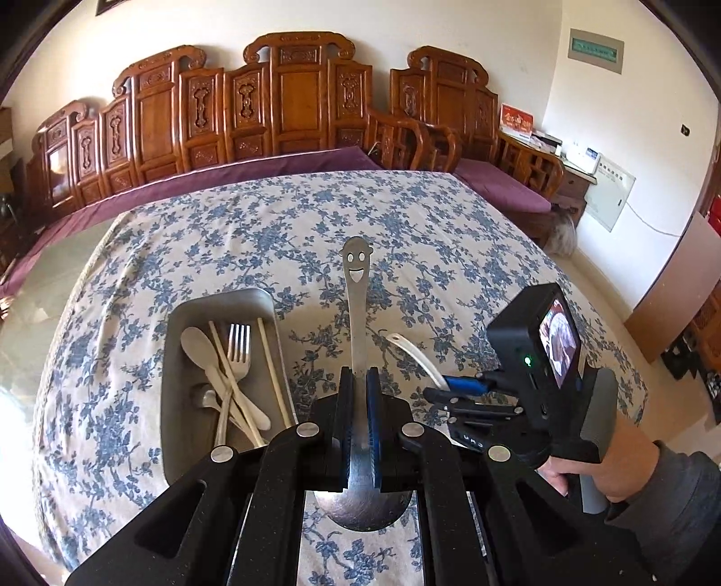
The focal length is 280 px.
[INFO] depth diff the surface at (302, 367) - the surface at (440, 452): 22.1 cm
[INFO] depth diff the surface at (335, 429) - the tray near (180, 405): -14.0 cm
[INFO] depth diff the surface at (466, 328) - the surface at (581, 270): -105.8 cm
